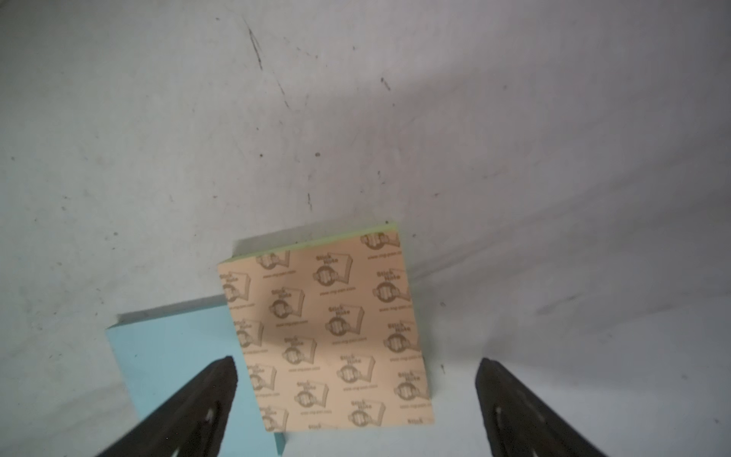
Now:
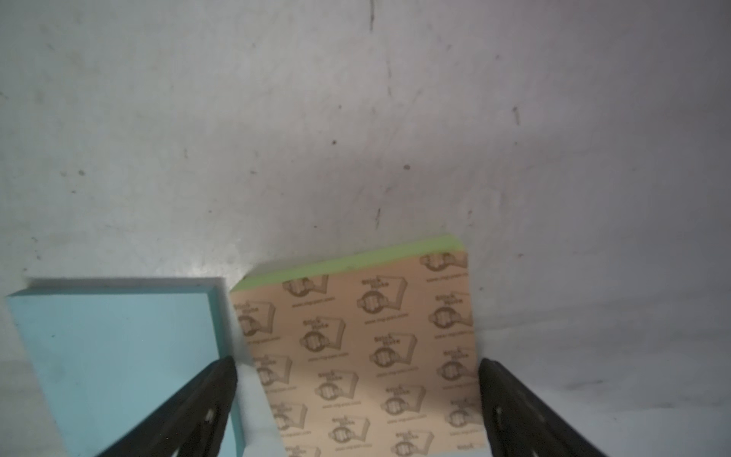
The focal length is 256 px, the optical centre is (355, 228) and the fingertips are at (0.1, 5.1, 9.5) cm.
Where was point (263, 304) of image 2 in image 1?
[241, 274]
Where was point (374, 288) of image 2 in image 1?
[326, 263]
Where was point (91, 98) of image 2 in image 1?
[112, 181]
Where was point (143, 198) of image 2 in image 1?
[153, 239]
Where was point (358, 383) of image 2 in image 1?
[316, 349]
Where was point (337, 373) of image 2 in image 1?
[299, 339]
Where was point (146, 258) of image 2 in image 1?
[164, 284]
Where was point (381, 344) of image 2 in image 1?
[334, 314]
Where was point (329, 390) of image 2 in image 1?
[293, 355]
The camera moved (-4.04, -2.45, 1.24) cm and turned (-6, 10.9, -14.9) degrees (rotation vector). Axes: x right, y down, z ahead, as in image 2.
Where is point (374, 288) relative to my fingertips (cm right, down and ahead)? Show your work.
Same point in image 1: (326, 263)
Lens distortion: small
With the camera's turn undone = (326, 263) rotated by (6, -10.9, 14.9) degrees = (271, 222)
Shift in x = 271 - 374 = -103 px
Pixels from centre = 271 - 355 = -84 px
Depth = (focal length * move right - pixels from centre * move ahead) / shift = (256 * (-4.04) - (-84) * 1.24) / (-103) = (-1034.24 - (-104.16)) / (-103) = -930.08 / (-103) = 9.0 cm
Right of the camera = (x - centre x) * depth / focal length = (374 - 355) * 9.0 / 256 = 0.7 cm
Down from the camera = (y - centre y) * depth / focal length = (288 - 228) * 9.0 / 256 = 2.1 cm
From the fingertips = (right, down, depth) - fingertips = (0.7, 2.1, 9.0) - (0.1, 5.1, 9.5) = (0.6, -3.0, -0.5) cm
Would the fingertips close on that exact spot? no
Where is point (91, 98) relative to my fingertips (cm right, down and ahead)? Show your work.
Same point in image 1: (112, 181)
Lens distortion: small
With the camera's turn undone = (112, 181) rotated by (6, -10.9, 14.9) degrees = (15, 50)
Shift in x = 15 - 91 = -76 px
Pixels from centre = 15 - 355 = -340 px
Depth = (focal length * move right - pixels from centre * move ahead) / shift = (256 * (-4.04) - (-340) * 1.24) / (-76) = (-1034.24 - (-421.6)) / (-76) = -612.64 / (-76) = 8.1 cm
Right of the camera ≈ -8.4 cm
Down from the camera ≈ -3.8 cm
From the fingertips = (right, down, depth) - fingertips = (-8.4, -3.8, 8.1) - (0.1, 5.1, 9.5) = (-8.5, -8.9, -1.4) cm
Would the fingertips close on that exact spot? no
